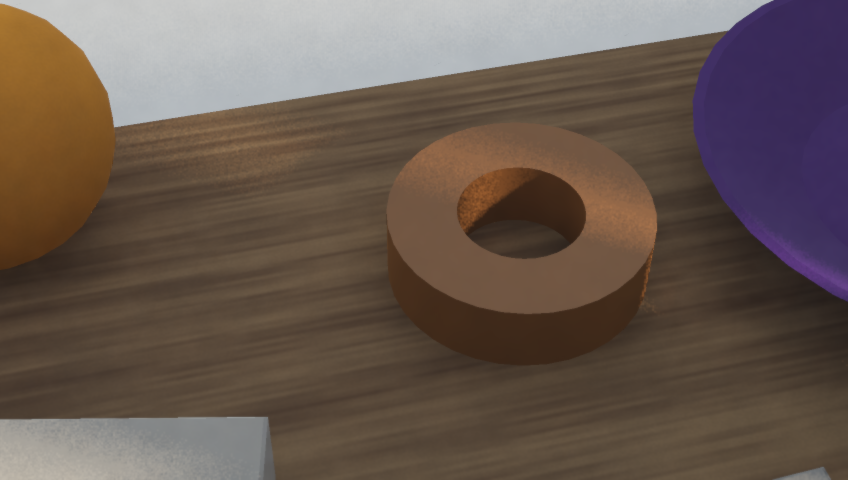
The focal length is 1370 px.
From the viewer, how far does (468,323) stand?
32.3 centimetres

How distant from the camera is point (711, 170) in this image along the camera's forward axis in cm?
34.5

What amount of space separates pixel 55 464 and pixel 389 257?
0.10m

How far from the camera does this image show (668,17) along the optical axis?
1624 mm

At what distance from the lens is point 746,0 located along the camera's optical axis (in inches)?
64.89

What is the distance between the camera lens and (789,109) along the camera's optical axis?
0.38 m

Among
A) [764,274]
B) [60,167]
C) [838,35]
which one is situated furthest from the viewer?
[838,35]

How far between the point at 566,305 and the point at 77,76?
0.420 feet

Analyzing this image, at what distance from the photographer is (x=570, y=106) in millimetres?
396

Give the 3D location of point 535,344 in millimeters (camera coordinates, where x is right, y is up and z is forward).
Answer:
(26, -25, 324)

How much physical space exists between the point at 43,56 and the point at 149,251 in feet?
0.20

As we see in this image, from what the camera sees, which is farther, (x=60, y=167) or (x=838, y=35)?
(x=838, y=35)

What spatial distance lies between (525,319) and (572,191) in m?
0.04

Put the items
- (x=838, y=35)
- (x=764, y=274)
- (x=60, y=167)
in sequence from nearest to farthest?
1. (x=60, y=167)
2. (x=764, y=274)
3. (x=838, y=35)

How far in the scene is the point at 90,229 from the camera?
36.0 centimetres

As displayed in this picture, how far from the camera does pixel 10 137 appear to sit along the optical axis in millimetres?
309

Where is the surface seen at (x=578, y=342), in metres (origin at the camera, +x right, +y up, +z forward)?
(0.037, -0.024, 0.327)

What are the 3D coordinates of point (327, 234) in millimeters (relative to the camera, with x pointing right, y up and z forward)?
(-25, 1, 359)

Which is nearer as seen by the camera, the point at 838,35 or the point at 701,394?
the point at 701,394

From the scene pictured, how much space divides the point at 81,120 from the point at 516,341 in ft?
0.38

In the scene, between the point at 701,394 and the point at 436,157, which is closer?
the point at 701,394

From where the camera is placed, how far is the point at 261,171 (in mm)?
376

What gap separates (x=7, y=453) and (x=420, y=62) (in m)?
1.31
